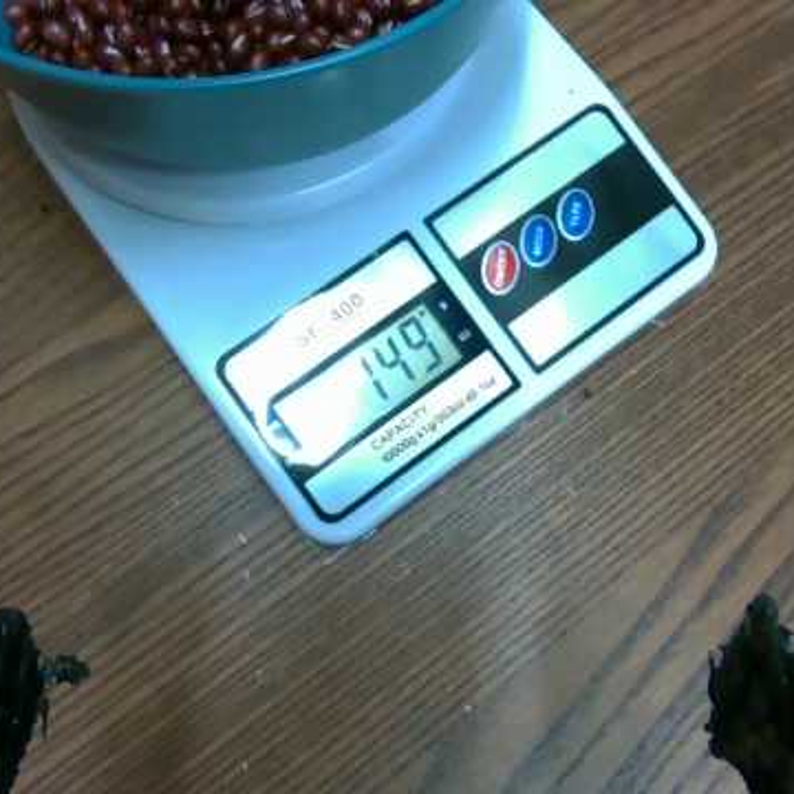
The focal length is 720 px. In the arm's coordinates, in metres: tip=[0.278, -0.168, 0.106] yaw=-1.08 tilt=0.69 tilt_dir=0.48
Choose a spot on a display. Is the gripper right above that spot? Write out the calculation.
Display: at (382, 371)
Where the gripper would land: (384, 609)
Gap right in the picture ≈ -0.001 m
Gap up in the picture ≈ 0.066 m
Picture right, in the arm's axes = (cos(yaw), sin(yaw)) = (cos(-1.08), sin(-1.08)) = (0.471, -0.882)
Picture up, in the arm's axes = (-sin(yaw), cos(yaw)) = (0.882, 0.471)
Move = gap right * picture right + gap up * picture up = -0.001 * (0.471, -0.882) + 0.066 * (0.882, 0.471) = (0.058, 0.032) m
New position = tip + move = (0.278, -0.168) + (0.058, 0.032) = (0.336, -0.136) m
Length of the move = sqrt(0.058^2 + 0.032^2) = 0.066 m
Lined up (within 0.02 m)? 0.066 >= 0.02, so no
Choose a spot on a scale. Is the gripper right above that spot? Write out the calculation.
Scale: at (387, 285)
Where the gripper would land: (384, 609)
Gap right in the picture ≈ 0.000 m
Gap up in the picture ≈ 0.091 m
Picture right, in the arm's axes = (cos(yaw), sin(yaw)) = (cos(-1.08), sin(-1.08)) = (0.471, -0.882)
Picture up, in the arm's axes = (-sin(yaw), cos(yaw)) = (0.882, 0.471)
Move = gap right * picture right + gap up * picture up = 0.000 * (0.471, -0.882) + 0.091 * (0.882, 0.471) = (0.080, 0.043) m
New position = tip + move = (0.278, -0.168) + (0.080, 0.043) = (0.358, -0.125) m
Length of the move = sqrt(0.080^2 + 0.043^2) = 0.091 m
Lined up (within 0.02 m)? 0.091 >= 0.02, so no
